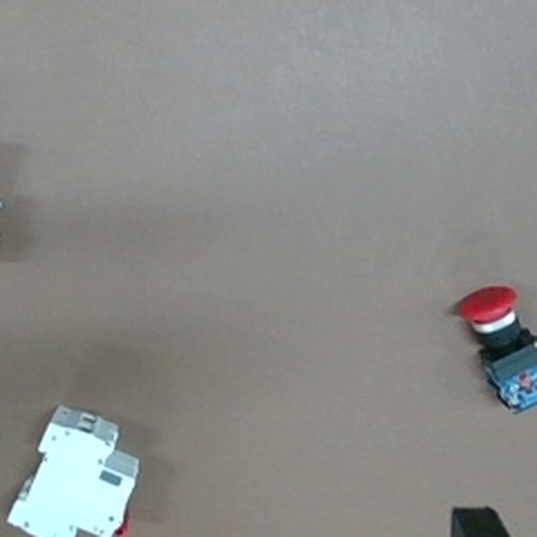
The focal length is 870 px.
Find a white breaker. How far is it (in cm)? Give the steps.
Position in the image: (81, 486)
Edges: (42, 465), (126, 502)
Apparent size = √((126 − 42)² + (502 − 465)²) = 92 px
Real size ≈ 5.9 cm
Distance = focal length × real size ÷ apparent size = 870 × 5.9 ÷ 92 = 55.8 cm
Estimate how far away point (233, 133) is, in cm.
56.7
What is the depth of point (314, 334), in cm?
58.6
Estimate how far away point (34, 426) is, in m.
0.58
